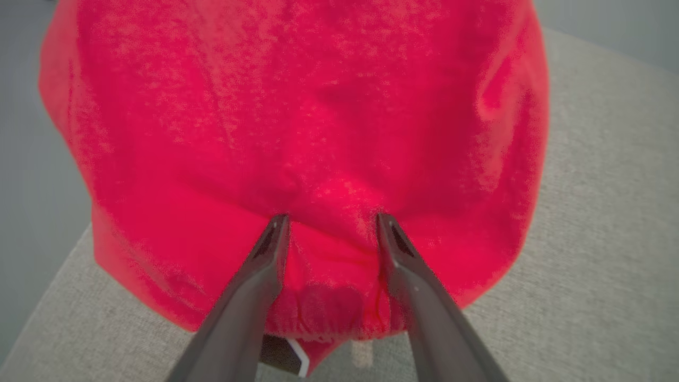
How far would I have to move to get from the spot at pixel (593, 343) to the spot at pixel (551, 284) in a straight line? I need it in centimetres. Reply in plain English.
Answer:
Straight line: 3.0 cm.
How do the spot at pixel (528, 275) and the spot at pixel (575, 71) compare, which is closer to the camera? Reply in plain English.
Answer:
The spot at pixel (528, 275) is nearer.
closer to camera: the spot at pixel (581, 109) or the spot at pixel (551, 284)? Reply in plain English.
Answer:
It's the spot at pixel (551, 284).
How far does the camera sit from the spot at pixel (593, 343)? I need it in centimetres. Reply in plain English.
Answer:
I'd estimate 10.9 cm.
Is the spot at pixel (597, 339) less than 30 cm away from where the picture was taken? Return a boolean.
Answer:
True
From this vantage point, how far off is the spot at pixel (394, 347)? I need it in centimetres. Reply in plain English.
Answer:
Roughly 10.2 cm.
